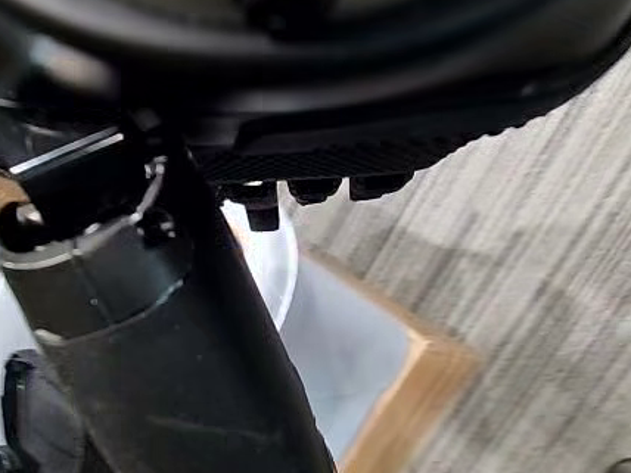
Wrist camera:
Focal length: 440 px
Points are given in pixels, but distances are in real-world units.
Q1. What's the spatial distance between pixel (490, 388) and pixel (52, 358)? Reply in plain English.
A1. Measured point to point, pixel (490, 388) and pixel (52, 358) are 25.7 in apart.

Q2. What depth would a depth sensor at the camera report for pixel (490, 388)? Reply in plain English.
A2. In camera coordinates, pixel (490, 388) has a depth of 24.6 in.

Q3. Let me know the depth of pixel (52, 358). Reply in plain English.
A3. Seen from the camera, pixel (52, 358) lies at a depth of 2.6 in.

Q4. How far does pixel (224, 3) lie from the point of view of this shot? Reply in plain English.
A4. The distance between the lens and pixel (224, 3) is 2.0 in.

